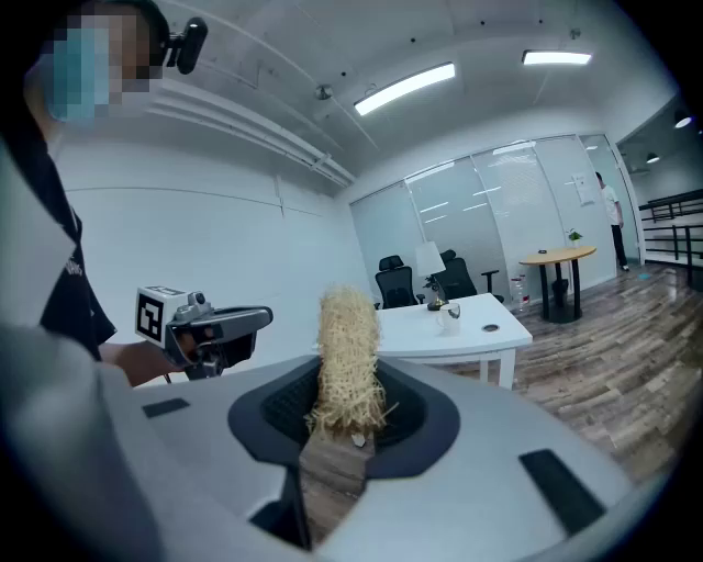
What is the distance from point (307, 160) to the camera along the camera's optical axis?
6.506 ft

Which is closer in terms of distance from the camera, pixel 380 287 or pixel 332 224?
pixel 380 287

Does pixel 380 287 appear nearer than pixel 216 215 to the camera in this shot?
No

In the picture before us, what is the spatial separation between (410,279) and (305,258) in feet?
4.700

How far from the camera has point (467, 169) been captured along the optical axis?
1.934 metres

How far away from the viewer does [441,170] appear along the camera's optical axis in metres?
2.142

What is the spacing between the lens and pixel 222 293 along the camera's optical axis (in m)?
1.248

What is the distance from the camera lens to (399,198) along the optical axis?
2.544 m

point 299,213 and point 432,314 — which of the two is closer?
point 432,314

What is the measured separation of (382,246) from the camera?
280.1 cm

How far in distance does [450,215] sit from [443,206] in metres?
0.179

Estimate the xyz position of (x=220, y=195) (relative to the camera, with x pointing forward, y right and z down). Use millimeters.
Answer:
(1343, -1330, -815)

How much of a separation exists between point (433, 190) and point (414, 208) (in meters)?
0.406

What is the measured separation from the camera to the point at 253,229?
1.612 meters

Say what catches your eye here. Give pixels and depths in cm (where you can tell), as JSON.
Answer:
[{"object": "cup", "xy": [450, 312], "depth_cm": 56.1}, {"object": "scrubber", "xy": [346, 361]}]

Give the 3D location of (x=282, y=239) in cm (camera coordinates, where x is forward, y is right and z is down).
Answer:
(190.6, -81.7, -43.3)

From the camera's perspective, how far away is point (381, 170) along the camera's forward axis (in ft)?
8.547

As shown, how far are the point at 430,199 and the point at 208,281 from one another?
9.801 ft
